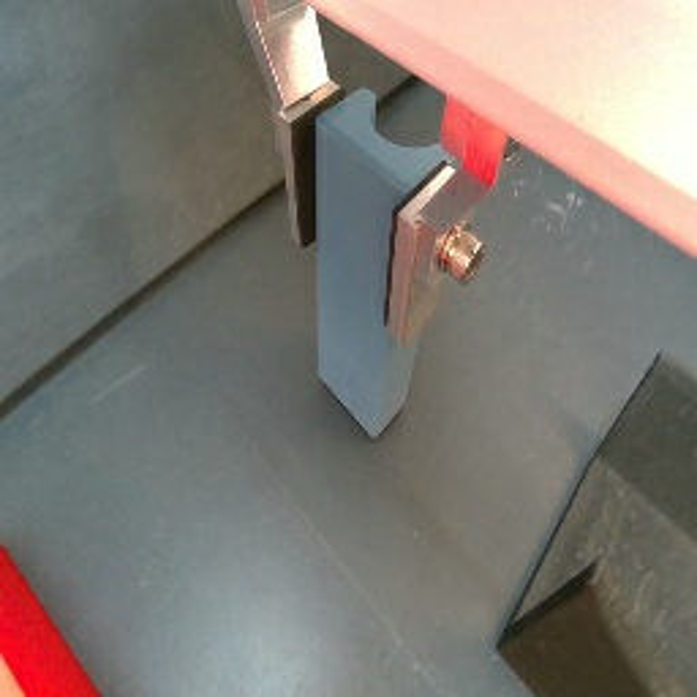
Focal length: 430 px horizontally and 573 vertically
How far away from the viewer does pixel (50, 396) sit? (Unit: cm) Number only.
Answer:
20.7
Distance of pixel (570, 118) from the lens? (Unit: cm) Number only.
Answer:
6.0
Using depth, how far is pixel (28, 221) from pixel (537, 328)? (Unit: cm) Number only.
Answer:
25.4
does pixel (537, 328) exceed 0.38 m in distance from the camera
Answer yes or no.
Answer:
no
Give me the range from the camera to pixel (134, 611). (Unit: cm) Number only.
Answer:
16.4
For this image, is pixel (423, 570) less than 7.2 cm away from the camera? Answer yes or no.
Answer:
no
